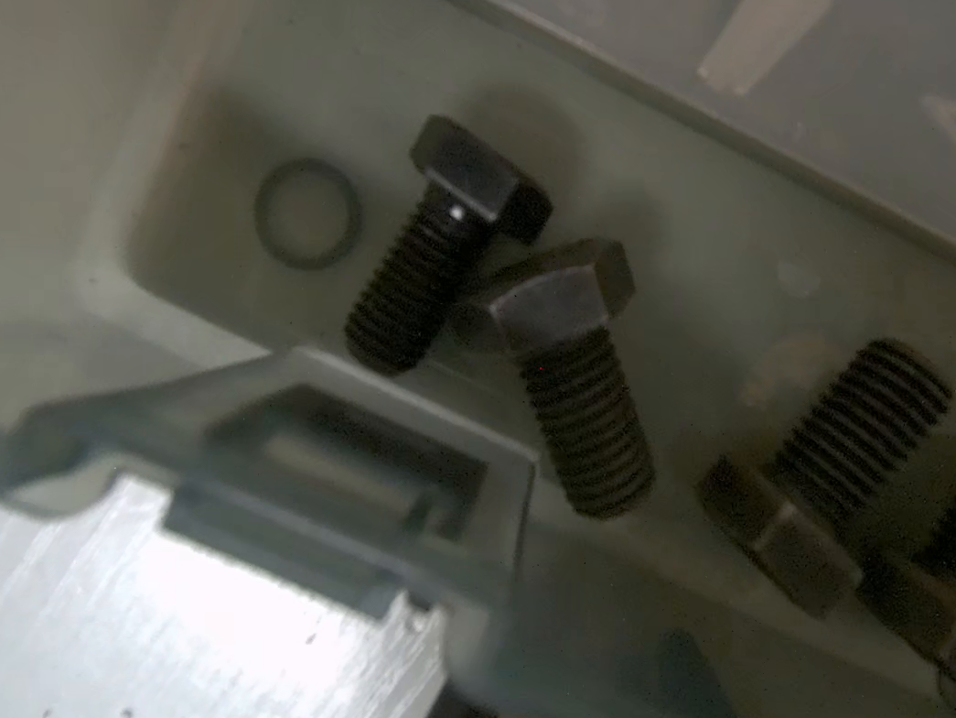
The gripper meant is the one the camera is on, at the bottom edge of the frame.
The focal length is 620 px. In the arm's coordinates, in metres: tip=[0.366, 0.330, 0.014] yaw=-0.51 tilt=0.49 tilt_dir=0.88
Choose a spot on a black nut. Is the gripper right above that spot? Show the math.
Black nut: at (778, 533)
Where the gripper would land: (570, 681)
Gap right in the picture: about 0.025 m
Gap up in the picture: about 0.028 m
Picture right, in the arm's axes = (cos(yaw), sin(yaw)) = (cos(-0.51), sin(-0.51)) = (0.873, -0.488)
Picture up, in the arm's axes = (-sin(yaw), cos(yaw)) = (0.488, 0.873)
Move = gap right * picture right + gap up * picture up = 0.025 * (0.873, -0.488) + 0.028 * (0.488, 0.873) = (0.035, 0.012) m
Goal = tip + move = (0.366, 0.330) + (0.035, 0.012) = (0.401, 0.342) m
Length of the move = sqrt(0.035^2 + 0.012^2) = 0.037 m
Lined up (within 0.02 m)? 0.037 >= 0.02, so no
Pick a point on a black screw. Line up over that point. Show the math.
Black screw: at (479, 201)
Where the gripper would land: (570, 681)
Gap right in the picture: about -0.014 m
Gap up in the picture: about 0.066 m
Picture right, in the arm's axes = (cos(yaw), sin(yaw)) = (cos(-0.51), sin(-0.51)) = (0.873, -0.488)
Picture up, in the arm's axes = (-sin(yaw), cos(yaw)) = (0.488, 0.873)
Move = gap right * picture right + gap up * picture up = -0.014 * (0.873, -0.488) + 0.066 * (0.488, 0.873) = (0.020, 0.064) m
Goal = tip + move = (0.366, 0.330) + (0.020, 0.064) = (0.386, 0.394) m
Length of the move = sqrt(0.020^2 + 0.064^2) = 0.067 m
Lined up to begin with (within 0.02 m)? 0.067 >= 0.02, so no
